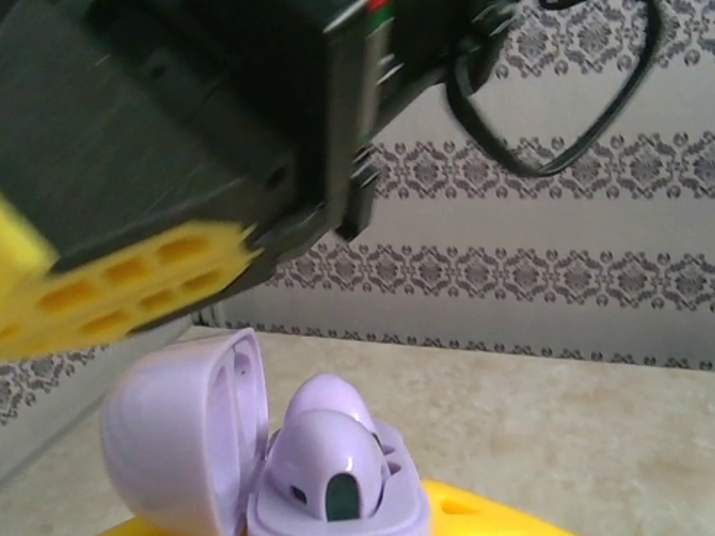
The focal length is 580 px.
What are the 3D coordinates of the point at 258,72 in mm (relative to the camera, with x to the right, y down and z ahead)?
(-18, -36, 108)

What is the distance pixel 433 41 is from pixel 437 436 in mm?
480

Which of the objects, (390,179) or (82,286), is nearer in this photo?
(82,286)

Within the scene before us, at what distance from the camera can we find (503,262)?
2.336 ft

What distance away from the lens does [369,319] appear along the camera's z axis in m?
0.81

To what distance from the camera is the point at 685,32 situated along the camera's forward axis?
56.4 cm

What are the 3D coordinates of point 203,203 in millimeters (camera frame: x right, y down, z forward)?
(-27, -11, 100)

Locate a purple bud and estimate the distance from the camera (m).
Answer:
(328,456), 0.057 m

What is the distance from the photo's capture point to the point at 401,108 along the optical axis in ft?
0.46

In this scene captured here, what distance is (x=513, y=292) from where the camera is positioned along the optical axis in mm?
722

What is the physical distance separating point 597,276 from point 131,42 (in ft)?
2.14

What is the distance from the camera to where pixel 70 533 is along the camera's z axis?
0.48 metres

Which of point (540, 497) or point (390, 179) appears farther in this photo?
point (390, 179)

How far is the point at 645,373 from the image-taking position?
619 millimetres

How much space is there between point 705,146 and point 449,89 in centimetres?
56.6

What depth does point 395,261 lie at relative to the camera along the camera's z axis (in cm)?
76.1

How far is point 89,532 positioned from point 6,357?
44.6 cm

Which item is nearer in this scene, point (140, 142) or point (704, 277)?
point (140, 142)
